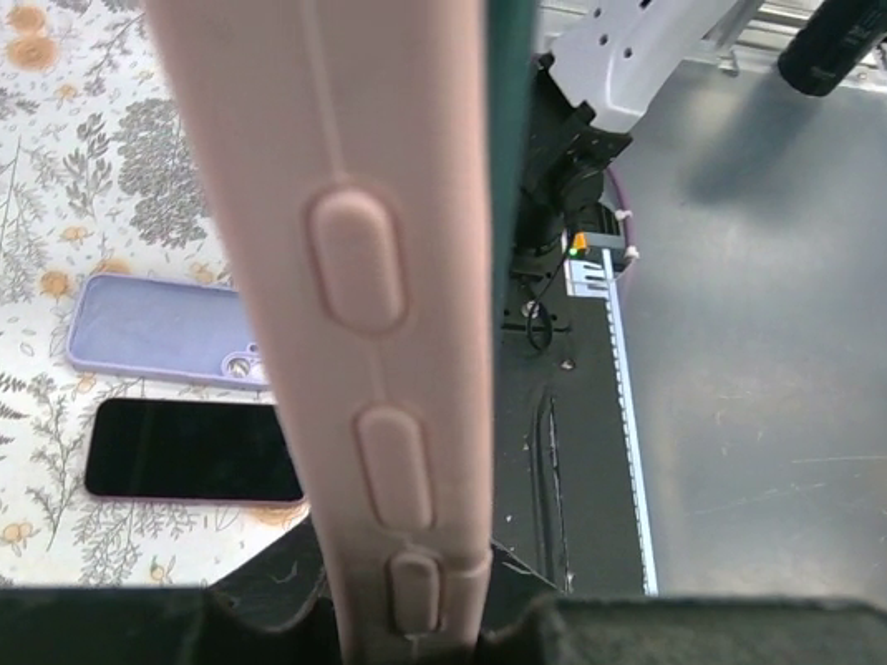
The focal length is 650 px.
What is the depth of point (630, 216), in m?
0.585
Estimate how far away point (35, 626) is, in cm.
3.3
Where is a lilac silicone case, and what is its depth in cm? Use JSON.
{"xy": [138, 327], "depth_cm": 46.4}
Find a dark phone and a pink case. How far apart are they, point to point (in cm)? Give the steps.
Dark phone: pixel (153, 448), depth ≈ 42.9 cm
Pink case: pixel (334, 115), depth ≈ 3.8 cm
Offset across the image ≈ 16.7 cm
Depth offset = 42.9 − 3.8 = 39.1 cm
Total distance = √(offset across the image² + depth offset²) = √(16.7² + 39.1²) = 42.5 cm
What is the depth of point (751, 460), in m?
0.512
